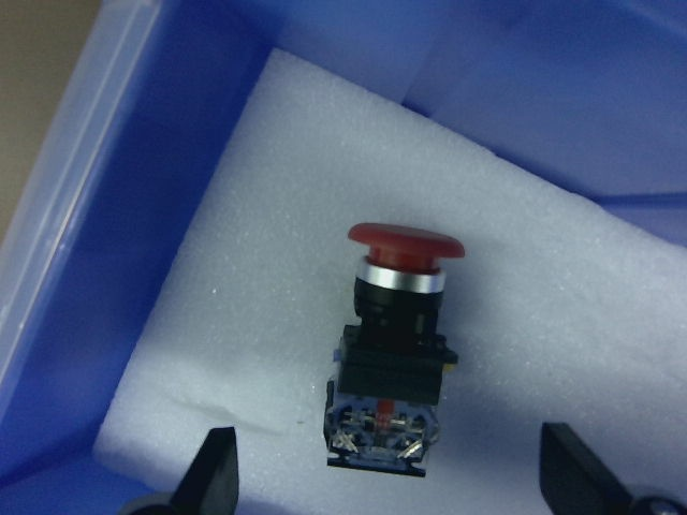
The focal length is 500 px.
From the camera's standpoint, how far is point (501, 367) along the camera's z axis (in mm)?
186

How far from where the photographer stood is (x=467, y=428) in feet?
0.619

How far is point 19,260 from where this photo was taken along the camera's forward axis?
0.485 ft

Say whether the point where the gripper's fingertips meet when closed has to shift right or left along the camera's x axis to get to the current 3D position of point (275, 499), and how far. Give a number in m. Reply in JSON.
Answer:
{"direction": "left", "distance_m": 0.040}

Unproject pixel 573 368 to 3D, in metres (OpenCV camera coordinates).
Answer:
(0.085, 0.041, 0.186)

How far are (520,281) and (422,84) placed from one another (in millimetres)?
82

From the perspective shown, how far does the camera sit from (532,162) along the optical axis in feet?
0.554

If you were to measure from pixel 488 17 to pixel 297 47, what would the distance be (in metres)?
0.089

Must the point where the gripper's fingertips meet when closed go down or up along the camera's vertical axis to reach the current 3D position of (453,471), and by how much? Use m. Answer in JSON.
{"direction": "down", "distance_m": 0.023}

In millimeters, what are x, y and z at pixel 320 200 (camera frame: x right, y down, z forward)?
(-9, -22, 182)

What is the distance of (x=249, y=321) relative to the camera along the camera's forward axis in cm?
18.6

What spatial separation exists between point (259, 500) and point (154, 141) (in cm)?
13.7

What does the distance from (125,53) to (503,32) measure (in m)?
0.103

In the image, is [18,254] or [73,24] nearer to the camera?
[18,254]

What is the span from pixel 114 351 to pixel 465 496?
0.465 feet

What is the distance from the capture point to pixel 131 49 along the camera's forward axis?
139mm

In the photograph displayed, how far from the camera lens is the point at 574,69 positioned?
0.097 metres

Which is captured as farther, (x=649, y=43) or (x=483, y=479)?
(x=483, y=479)

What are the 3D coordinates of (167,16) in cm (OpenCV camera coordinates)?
(-5.0, -6.8, 13.9)

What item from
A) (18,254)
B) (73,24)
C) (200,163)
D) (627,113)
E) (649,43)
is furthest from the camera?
(73,24)

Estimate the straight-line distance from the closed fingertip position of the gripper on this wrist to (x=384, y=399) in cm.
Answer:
1.4

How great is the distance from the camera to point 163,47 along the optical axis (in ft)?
0.465

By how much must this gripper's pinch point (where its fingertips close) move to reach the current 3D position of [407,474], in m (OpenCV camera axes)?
(0.007, 0.012, 0.000)

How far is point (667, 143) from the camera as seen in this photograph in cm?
10.9

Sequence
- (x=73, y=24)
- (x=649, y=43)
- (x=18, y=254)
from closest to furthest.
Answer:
(x=649, y=43)
(x=18, y=254)
(x=73, y=24)

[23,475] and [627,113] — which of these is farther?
[23,475]

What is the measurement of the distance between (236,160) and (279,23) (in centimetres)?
5.1
